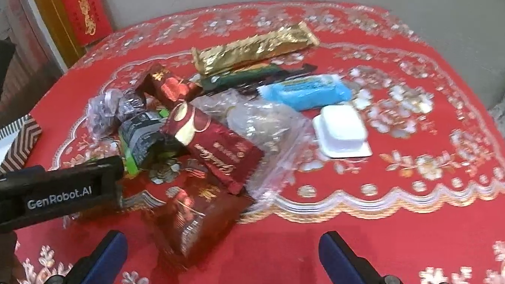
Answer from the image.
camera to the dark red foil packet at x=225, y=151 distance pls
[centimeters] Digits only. 15.3
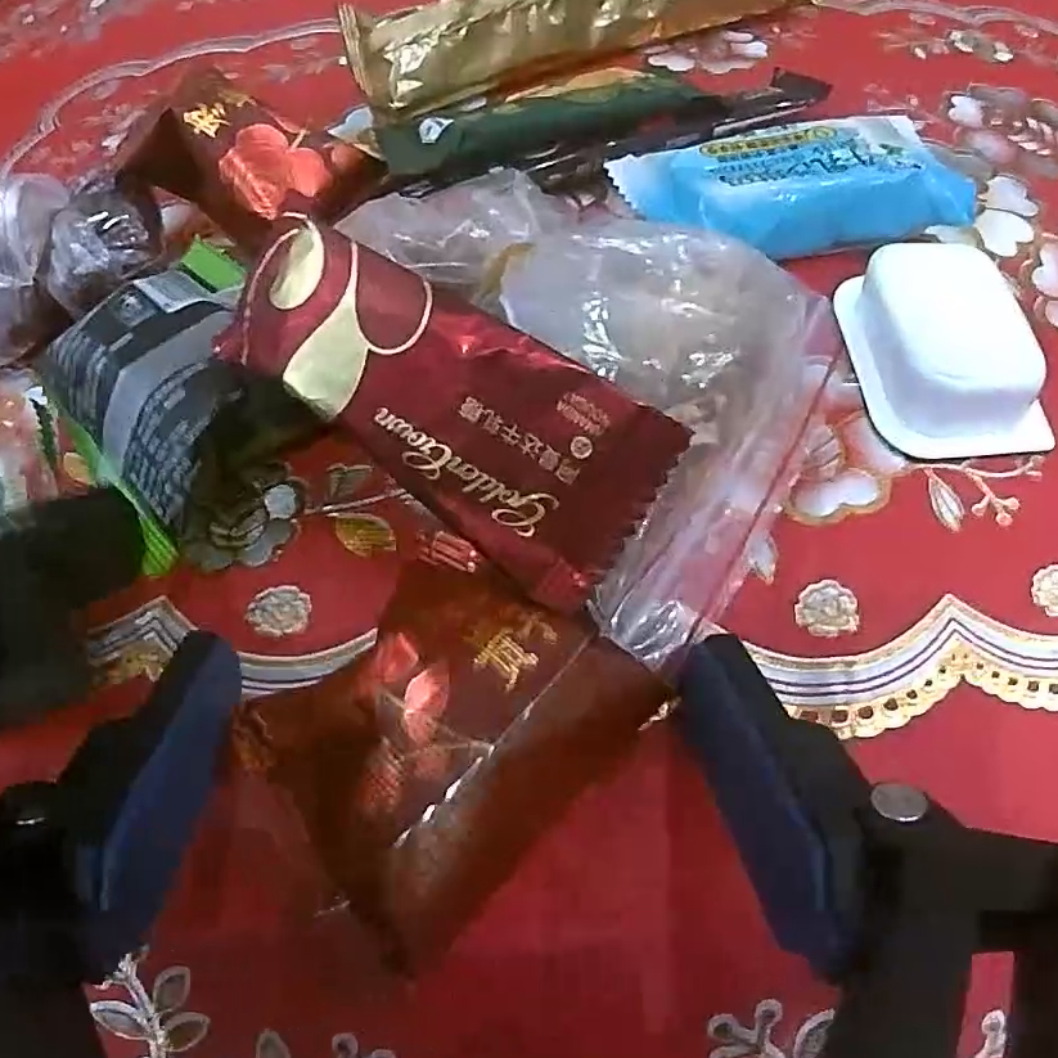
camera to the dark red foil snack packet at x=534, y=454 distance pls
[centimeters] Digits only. 11.8
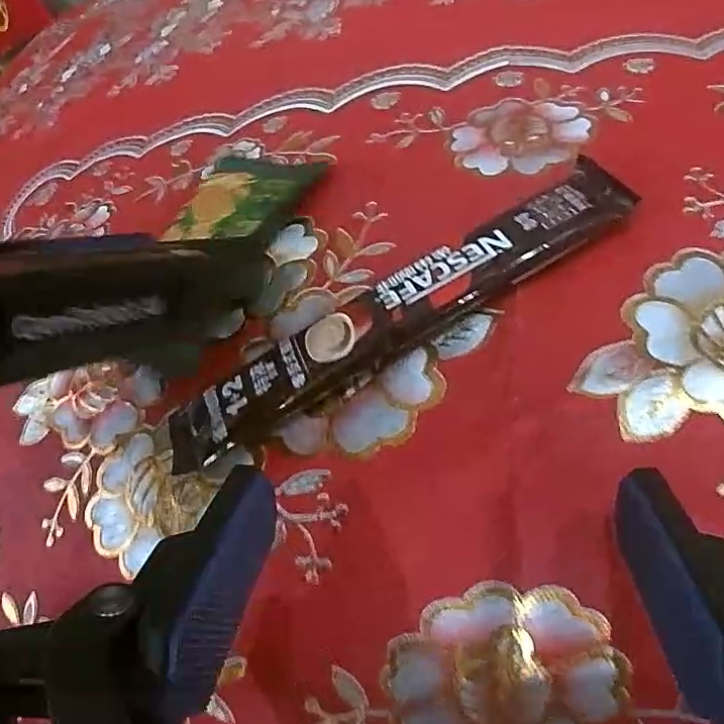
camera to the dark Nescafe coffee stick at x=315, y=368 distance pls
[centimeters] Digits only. 16.0
